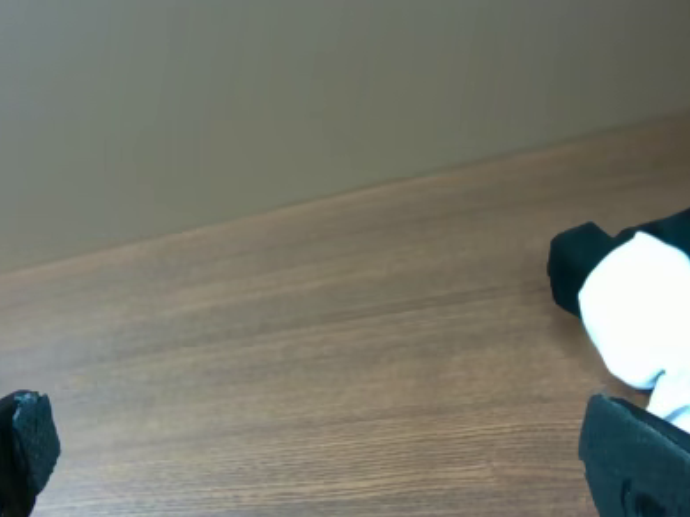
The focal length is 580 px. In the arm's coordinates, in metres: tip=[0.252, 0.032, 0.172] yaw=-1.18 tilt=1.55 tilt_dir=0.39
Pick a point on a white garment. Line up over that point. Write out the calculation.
White garment: at (674, 353)
Spot straight below the gripper: below the picture
Error right in the picture ≈ 0.131 m
Error up in the picture ≈ 0.147 m
Picture right, in the arm's axes = (cos(yaw), sin(yaw)) = (cos(-1.18), sin(-1.18)) = (0.381, -0.925)
Picture up, in the arm's axes = (-sin(yaw), cos(yaw)) = (0.925, 0.381)
Move = error right · picture right + error up · picture up = 0.131 · (0.381, -0.925) + 0.147 · (0.925, 0.381) = (0.186, -0.065) m
New position = tip + move = (0.252, 0.032) + (0.186, -0.065) = (0.438, -0.033) m
Distance to move = √(0.186² + (-0.065)²) = 0.197 m
Lined up before the move (within 0.02 m)? 0.197 ≥ 0.02, so no
